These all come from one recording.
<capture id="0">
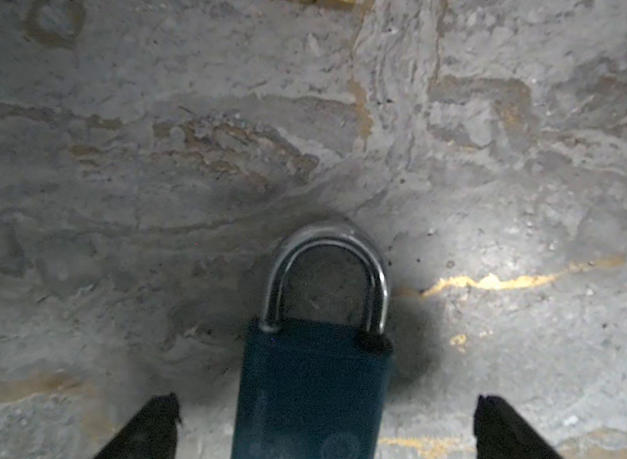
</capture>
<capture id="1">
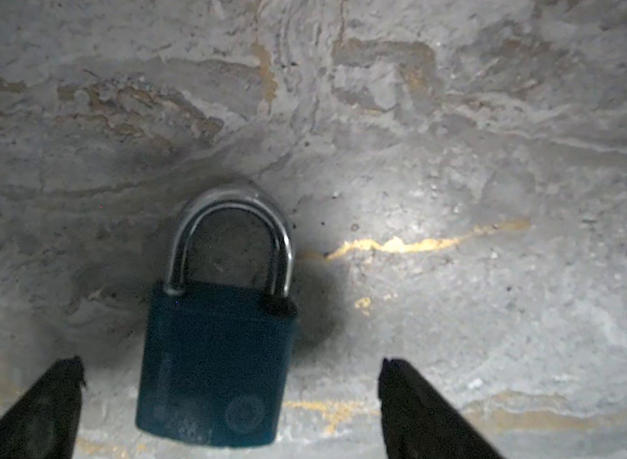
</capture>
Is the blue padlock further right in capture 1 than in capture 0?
no
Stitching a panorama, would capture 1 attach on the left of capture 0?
no
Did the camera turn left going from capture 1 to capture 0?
yes
